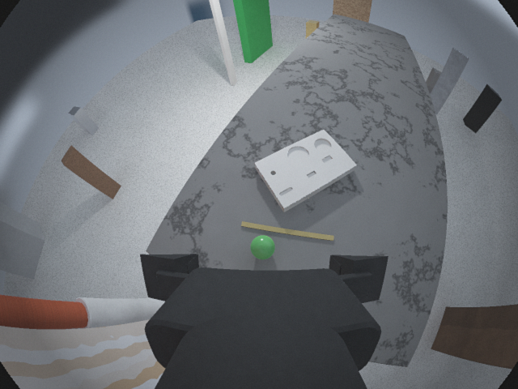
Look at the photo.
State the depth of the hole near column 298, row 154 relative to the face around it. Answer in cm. 0.4
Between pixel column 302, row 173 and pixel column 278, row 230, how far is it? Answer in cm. 11.1
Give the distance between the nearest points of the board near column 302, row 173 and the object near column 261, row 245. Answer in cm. 5.4
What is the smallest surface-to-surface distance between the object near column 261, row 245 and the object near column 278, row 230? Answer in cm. 1.7
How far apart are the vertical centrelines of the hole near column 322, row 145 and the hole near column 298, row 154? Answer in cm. 5.7
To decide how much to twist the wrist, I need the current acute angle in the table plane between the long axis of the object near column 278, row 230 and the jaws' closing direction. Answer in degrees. 11
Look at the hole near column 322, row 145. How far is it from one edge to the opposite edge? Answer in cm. 3.6
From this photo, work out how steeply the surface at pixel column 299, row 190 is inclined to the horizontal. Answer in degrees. 0
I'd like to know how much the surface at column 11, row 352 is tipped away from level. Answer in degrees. 90
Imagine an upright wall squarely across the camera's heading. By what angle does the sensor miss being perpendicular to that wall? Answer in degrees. 25
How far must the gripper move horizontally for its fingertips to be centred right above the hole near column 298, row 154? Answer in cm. 21.5
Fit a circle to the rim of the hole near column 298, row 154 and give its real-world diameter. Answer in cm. 4.3
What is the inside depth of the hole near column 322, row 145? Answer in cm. 0.5
